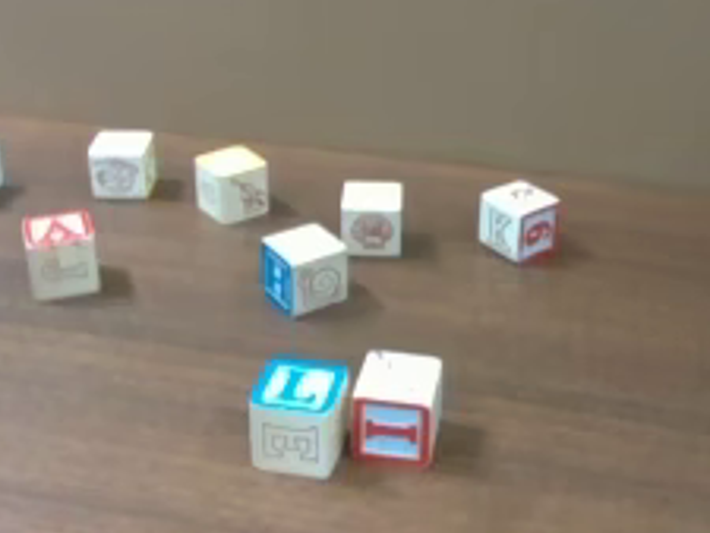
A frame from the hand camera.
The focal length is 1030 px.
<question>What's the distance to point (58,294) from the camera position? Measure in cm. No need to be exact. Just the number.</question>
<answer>50</answer>
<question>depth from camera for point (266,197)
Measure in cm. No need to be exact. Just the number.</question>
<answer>57</answer>
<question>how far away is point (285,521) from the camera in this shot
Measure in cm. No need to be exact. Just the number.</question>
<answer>37</answer>
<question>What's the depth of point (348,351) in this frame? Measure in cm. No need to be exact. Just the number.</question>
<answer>46</answer>
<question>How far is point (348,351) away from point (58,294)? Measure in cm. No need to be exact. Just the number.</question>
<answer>15</answer>
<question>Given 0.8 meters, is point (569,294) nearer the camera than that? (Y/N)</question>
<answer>Y</answer>
